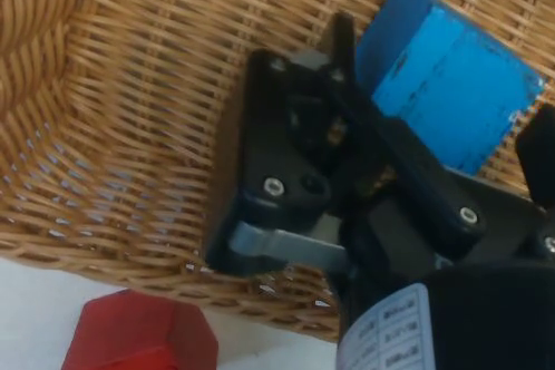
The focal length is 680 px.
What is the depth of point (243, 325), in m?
0.35
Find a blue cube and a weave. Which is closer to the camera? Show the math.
Blue cube: at (458, 96), depth: about 22.3 cm
Weave: at (155, 51), depth: about 26.4 cm
Depths: 22.3 < 26.4
Closer: blue cube
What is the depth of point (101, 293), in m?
0.33
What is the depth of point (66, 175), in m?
0.27
